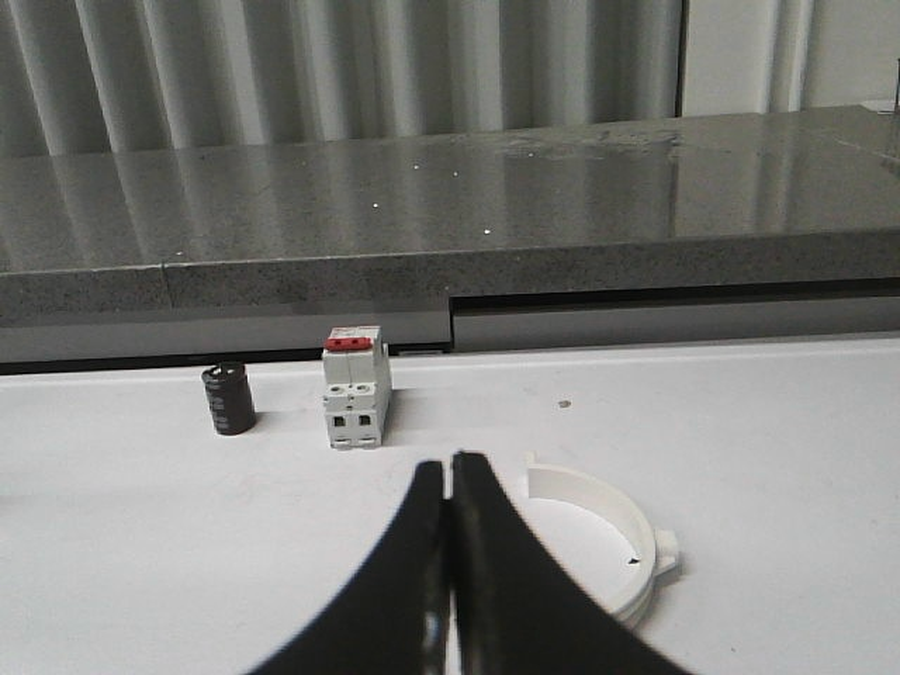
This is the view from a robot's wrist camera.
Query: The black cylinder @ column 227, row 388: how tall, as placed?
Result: Its top is 47 millimetres up.
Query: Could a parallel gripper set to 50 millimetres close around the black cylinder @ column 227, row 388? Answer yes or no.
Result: Yes
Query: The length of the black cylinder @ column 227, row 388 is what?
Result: I make the black cylinder @ column 227, row 388 about 52 millimetres.
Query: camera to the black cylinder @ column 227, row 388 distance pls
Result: Somewhere near 487 millimetres.
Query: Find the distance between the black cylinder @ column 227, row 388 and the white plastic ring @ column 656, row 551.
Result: About 301 millimetres, straight-line.
